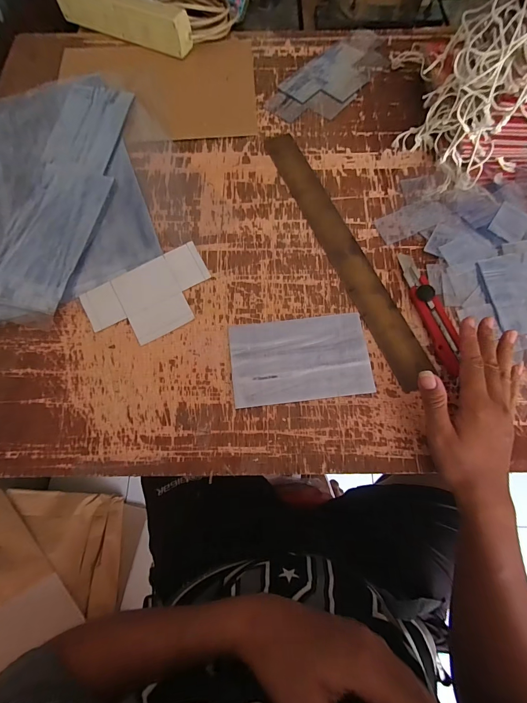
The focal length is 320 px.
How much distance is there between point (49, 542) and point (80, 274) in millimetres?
955

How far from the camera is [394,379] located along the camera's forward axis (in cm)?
39.4

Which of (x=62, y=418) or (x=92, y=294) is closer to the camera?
(x=62, y=418)

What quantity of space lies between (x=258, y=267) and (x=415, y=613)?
52.3 cm

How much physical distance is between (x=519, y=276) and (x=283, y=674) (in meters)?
0.501

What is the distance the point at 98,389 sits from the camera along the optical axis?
1.309ft

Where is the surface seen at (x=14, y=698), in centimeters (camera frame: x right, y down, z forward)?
(-21.3, 29.7, 27.3)

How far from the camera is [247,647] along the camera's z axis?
0.841ft

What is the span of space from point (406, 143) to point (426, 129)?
0.105 ft

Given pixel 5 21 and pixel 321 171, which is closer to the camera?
pixel 321 171

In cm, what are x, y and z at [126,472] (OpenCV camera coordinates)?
(-15.9, 14.1, 37.0)

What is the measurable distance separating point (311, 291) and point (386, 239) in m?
0.136

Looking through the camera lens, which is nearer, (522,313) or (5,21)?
(522,313)

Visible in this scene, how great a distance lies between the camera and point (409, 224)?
46.1cm

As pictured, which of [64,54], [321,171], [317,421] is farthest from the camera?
[64,54]

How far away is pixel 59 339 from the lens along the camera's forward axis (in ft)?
1.372

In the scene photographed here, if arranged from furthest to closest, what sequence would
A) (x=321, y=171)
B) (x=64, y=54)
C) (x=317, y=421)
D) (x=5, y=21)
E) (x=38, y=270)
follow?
(x=5, y=21) → (x=64, y=54) → (x=321, y=171) → (x=38, y=270) → (x=317, y=421)

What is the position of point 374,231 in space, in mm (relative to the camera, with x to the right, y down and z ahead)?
(160, -173, 459)

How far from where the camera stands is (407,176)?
490 mm

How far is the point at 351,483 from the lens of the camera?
1.011m

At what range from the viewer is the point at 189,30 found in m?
0.551

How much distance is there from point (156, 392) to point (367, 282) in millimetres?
310

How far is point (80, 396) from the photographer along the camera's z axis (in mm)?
396
